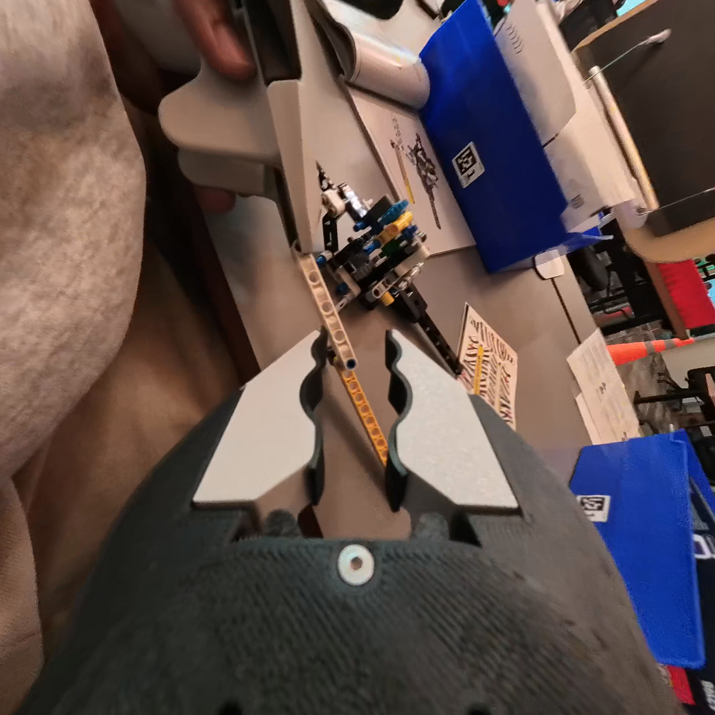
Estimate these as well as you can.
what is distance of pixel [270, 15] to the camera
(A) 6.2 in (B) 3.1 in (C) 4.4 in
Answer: (C)
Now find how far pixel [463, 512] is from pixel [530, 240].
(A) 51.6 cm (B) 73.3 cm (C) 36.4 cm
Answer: (C)
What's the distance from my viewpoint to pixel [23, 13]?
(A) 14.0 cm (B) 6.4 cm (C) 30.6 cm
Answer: (B)
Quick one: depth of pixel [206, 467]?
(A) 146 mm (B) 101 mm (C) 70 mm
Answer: (C)
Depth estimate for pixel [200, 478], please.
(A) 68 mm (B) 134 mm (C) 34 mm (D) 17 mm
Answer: (A)
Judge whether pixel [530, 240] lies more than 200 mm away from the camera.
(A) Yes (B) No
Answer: (A)
